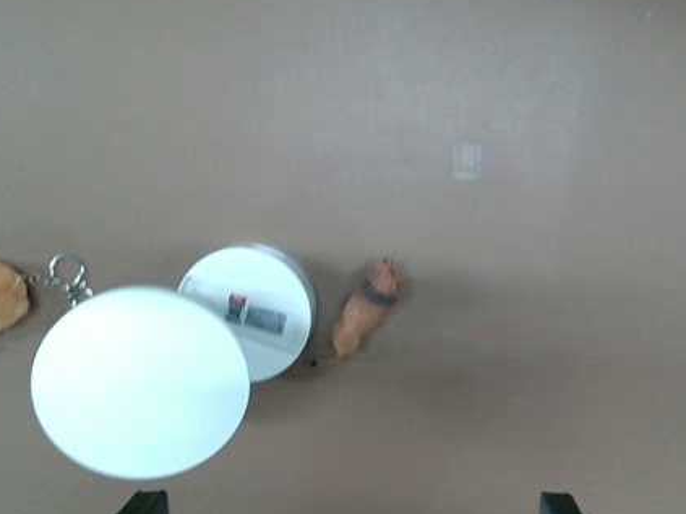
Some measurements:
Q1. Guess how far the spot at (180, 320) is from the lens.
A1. 36.2 cm

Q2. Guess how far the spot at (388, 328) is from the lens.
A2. 57.5 cm

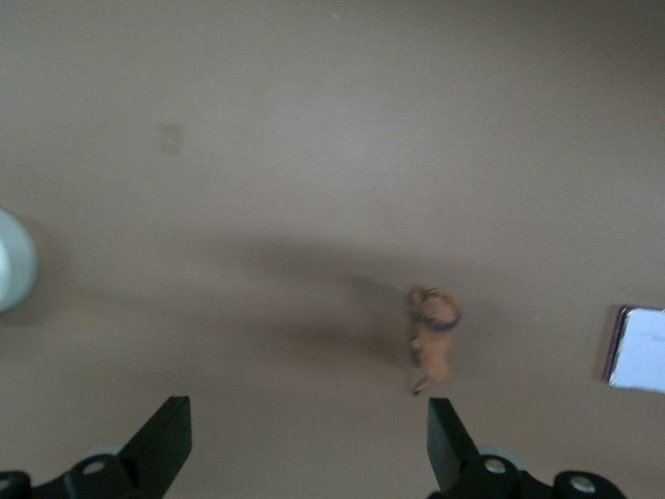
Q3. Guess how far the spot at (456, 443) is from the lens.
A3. 11.7 cm

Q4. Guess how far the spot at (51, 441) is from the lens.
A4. 44.8 cm

